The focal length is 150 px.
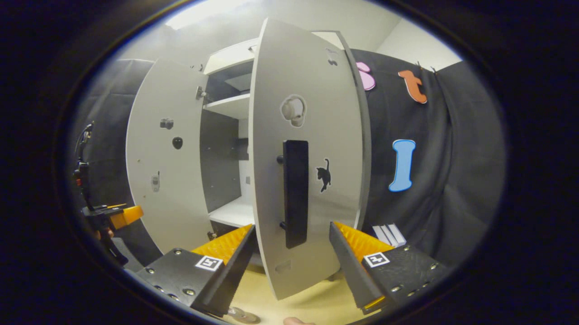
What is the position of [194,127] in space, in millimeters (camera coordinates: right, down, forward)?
(-301, -137, 372)

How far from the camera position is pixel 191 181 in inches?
14.84

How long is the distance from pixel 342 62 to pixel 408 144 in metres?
0.577

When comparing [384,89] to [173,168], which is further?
[384,89]

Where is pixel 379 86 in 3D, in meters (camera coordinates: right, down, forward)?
(0.475, -0.470, 0.540)

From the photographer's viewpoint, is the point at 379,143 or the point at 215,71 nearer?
the point at 215,71

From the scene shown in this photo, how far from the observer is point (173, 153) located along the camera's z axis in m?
0.301

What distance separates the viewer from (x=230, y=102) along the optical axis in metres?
0.385

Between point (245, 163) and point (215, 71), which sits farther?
point (245, 163)

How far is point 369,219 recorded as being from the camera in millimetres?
656

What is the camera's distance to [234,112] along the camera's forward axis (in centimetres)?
48.6

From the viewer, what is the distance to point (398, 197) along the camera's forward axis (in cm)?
59.4

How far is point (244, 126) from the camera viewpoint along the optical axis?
0.617 meters

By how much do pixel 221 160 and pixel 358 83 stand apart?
1.814 ft

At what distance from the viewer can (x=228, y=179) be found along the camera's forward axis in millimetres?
581

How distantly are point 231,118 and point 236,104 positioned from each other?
0.175 metres

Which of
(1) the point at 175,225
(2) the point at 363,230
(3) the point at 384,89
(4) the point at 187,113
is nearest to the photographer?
(1) the point at 175,225

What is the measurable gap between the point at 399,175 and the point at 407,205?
0.220 meters

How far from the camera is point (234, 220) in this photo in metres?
0.427

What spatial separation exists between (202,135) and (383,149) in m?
0.775

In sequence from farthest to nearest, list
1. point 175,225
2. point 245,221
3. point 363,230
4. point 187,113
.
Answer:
point 363,230, point 245,221, point 187,113, point 175,225

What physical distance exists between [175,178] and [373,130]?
81.7 centimetres

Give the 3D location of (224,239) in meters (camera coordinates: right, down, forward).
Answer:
(-0.060, 0.077, 0.107)
